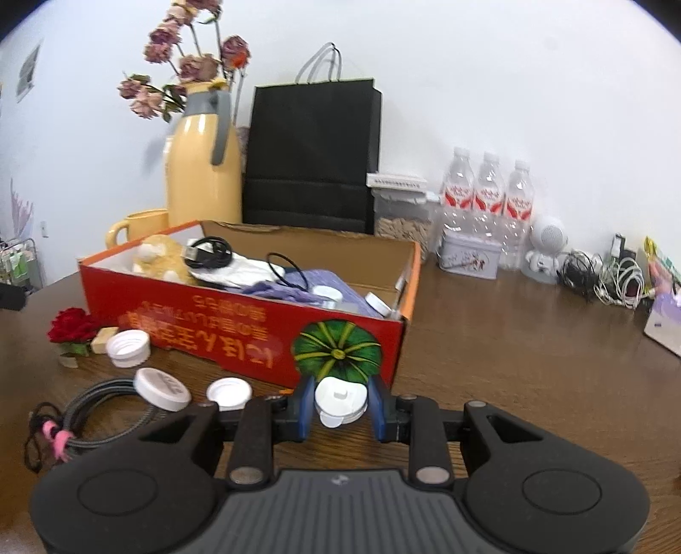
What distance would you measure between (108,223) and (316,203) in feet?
2.79

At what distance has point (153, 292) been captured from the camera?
220 mm

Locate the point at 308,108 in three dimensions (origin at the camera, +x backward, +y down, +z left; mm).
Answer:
(-503, -368, 61)

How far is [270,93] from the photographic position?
0.51m

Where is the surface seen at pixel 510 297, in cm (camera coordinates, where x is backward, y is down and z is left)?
(-43.8, -1.6, -25.9)

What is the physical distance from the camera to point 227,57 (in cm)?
41.4

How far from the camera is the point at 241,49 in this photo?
0.41 m

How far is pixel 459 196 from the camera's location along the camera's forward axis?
54.4 centimetres

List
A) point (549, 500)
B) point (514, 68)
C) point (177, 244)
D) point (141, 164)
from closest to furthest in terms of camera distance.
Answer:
1. point (549, 500)
2. point (177, 244)
3. point (514, 68)
4. point (141, 164)

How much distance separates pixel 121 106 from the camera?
0.69 meters

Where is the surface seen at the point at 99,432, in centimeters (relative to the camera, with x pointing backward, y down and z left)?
(-15.4, 8.4, 16.3)

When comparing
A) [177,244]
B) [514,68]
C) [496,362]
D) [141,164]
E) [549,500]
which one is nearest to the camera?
[549,500]

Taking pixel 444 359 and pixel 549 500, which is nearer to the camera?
pixel 549 500

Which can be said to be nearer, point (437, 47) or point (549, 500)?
point (549, 500)

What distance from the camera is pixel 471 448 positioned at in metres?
0.08

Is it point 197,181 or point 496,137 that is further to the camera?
point 496,137

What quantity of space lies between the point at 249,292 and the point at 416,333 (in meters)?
0.17

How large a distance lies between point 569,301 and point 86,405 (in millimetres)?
652

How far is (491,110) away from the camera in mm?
499

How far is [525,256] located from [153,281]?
0.64 m

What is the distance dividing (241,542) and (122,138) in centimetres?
114.3

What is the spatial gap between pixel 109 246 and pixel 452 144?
26.99 inches

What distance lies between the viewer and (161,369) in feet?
0.74
